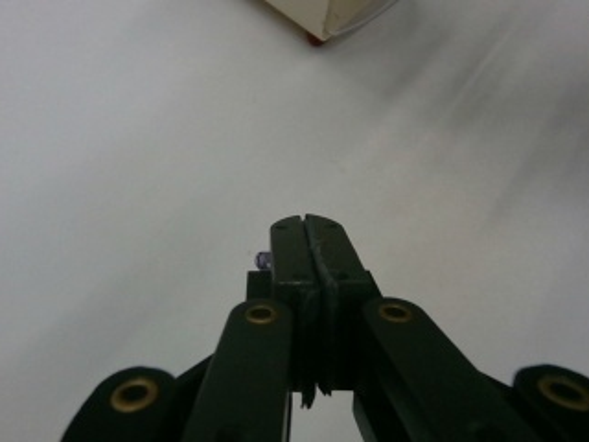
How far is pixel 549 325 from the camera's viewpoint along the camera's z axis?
0.23 meters

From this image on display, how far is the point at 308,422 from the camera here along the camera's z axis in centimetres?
19.6

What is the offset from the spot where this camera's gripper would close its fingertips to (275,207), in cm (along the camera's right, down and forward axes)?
(-1.5, -1.6, 12.8)

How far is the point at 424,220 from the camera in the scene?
25.1 cm

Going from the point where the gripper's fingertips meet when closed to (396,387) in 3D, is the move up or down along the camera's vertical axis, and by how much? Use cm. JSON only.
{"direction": "down", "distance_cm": 1.7}

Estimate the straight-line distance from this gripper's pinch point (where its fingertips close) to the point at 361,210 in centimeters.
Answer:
14.0

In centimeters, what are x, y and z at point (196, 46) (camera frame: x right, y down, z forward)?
(-7.2, -12.7, 28.7)

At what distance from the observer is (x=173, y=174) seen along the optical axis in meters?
0.24

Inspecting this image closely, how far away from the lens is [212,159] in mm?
250

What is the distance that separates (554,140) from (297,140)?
183 millimetres

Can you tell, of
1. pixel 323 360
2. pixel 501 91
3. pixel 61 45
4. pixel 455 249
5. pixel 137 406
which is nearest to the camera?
pixel 137 406

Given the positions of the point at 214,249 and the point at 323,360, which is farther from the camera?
the point at 214,249

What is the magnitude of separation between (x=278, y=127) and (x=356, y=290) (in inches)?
7.91

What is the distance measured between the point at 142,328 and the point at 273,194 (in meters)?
0.11

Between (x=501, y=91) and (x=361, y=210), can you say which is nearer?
(x=361, y=210)

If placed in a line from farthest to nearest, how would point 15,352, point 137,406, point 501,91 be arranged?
1. point 501,91
2. point 15,352
3. point 137,406

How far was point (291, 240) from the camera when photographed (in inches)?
4.23

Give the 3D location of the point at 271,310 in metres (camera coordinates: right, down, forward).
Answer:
(-0.004, 0.017, 0.074)

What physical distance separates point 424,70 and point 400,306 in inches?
10.68

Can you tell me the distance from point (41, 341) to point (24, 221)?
0.230 feet

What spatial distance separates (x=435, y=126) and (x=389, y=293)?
0.13 meters

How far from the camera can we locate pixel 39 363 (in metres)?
0.19

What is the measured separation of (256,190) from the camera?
24.5cm

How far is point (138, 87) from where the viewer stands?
266mm

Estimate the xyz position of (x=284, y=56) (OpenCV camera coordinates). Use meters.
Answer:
(-0.008, -0.121, 0.293)

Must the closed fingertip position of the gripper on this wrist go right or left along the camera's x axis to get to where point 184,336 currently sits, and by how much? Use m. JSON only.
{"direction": "left", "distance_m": 0.060}

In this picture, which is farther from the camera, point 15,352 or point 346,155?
point 346,155
